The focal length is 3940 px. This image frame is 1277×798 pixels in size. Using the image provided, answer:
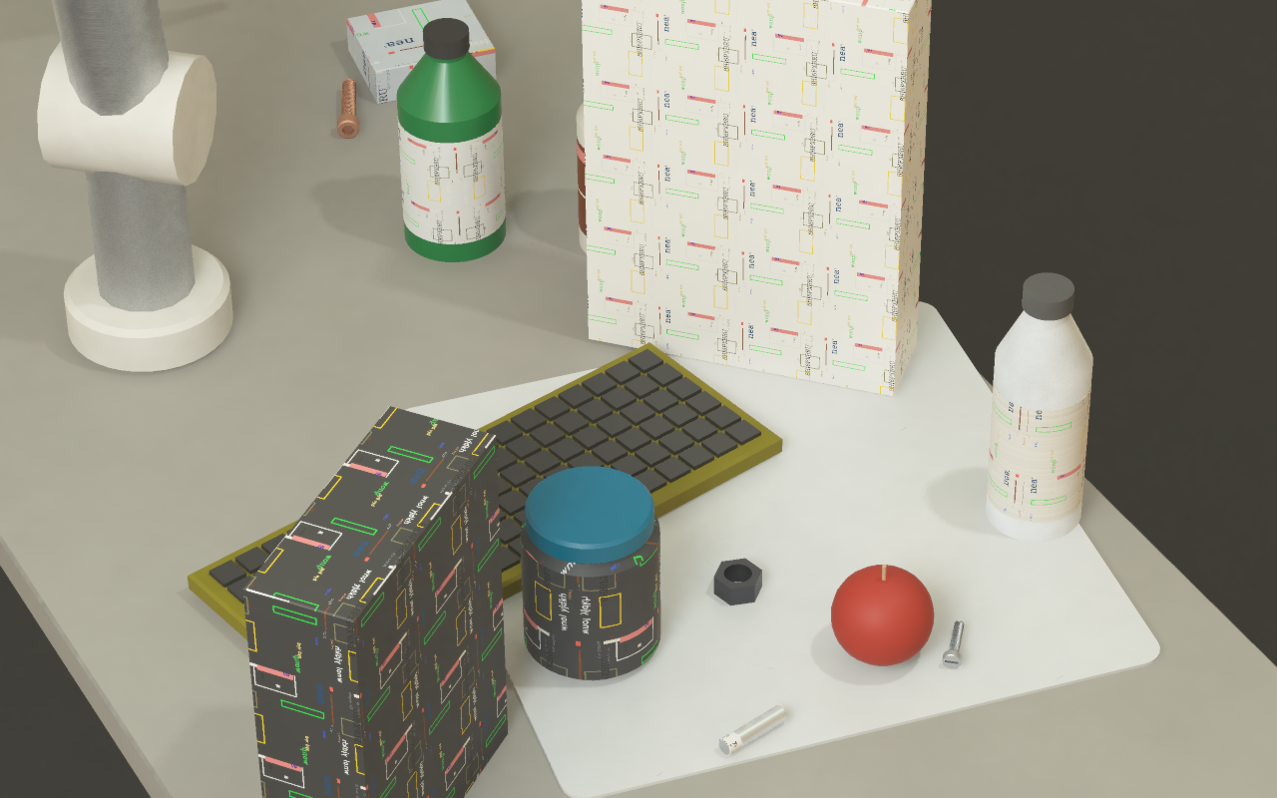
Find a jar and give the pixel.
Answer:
(591, 574)

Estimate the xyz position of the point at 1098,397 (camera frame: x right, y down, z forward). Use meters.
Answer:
(0.456, -0.001, 3.905)

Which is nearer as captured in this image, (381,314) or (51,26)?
(381,314)

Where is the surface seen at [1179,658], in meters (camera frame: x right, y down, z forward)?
(0.317, 0.152, 2.310)

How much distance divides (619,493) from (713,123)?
0.907 feet

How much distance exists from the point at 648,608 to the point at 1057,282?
307mm

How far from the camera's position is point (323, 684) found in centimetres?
204.6

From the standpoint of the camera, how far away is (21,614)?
366.2 centimetres

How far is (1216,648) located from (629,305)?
0.46 m

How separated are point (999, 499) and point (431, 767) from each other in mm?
424

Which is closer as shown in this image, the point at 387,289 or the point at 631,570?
the point at 631,570

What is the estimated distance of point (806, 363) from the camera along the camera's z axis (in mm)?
2509

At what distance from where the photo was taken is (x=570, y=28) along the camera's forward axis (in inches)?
112.25

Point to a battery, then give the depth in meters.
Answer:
[752,730], 2.248 meters

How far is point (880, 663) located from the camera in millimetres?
2286

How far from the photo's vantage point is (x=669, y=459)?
7.972ft

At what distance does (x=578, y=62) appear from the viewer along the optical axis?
110.86 inches

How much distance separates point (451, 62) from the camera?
2554 mm

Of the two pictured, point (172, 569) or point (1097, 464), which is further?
point (1097, 464)
